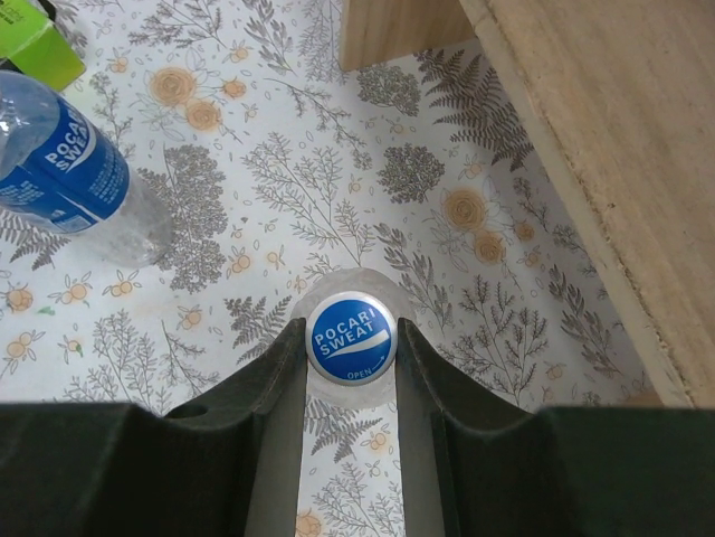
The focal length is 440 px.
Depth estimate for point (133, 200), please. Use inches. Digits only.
11.1
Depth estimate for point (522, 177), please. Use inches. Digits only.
16.2
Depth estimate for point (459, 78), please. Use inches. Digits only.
16.9
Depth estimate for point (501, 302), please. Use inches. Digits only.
15.0
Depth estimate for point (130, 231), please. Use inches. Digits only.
11.8
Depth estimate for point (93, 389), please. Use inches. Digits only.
13.2
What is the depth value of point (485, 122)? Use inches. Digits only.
16.6
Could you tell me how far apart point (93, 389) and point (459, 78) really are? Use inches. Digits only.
16.7
